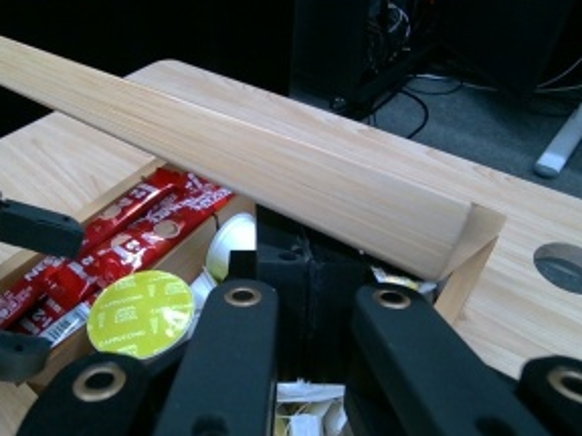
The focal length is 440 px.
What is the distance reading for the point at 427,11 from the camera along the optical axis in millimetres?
1757

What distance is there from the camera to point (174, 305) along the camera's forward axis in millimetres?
216

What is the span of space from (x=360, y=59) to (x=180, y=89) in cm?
112.8

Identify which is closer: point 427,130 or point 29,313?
point 29,313

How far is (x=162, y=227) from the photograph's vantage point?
262mm

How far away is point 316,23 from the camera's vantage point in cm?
153.2

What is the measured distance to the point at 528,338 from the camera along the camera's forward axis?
29.8 cm

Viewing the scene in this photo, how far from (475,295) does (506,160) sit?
4.263 ft

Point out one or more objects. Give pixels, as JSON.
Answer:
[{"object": "raised wooden lid", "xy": [162, 132]}]

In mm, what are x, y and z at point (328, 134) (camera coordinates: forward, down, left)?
(471, -89, -39)

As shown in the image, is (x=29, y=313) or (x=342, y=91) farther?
(x=342, y=91)

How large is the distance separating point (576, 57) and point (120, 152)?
1782 mm

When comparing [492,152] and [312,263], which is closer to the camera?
[312,263]

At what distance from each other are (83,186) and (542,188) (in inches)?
16.72

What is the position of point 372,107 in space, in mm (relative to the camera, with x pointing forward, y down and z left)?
(1695, -419, -308)

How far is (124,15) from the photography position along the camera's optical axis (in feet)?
3.675

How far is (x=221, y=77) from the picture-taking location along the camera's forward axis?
573mm

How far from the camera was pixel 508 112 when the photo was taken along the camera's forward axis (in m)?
1.682
